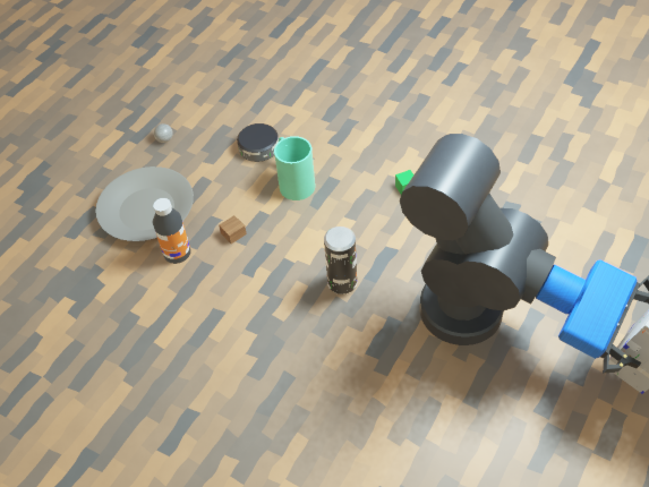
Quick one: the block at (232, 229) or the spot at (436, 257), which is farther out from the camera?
The block at (232, 229) is the farther one.
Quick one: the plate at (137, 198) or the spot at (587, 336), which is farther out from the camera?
The plate at (137, 198) is the farther one.
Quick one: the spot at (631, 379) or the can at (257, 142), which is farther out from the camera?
The can at (257, 142) is the farther one.
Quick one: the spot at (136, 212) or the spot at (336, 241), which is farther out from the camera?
The spot at (136, 212) is the farther one.
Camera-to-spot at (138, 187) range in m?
Around 1.65 metres.
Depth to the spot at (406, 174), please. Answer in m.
The spot at (406, 174) sits about 1.59 metres away.
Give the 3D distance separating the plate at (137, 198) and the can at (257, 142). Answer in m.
They're about 0.27 metres apart.
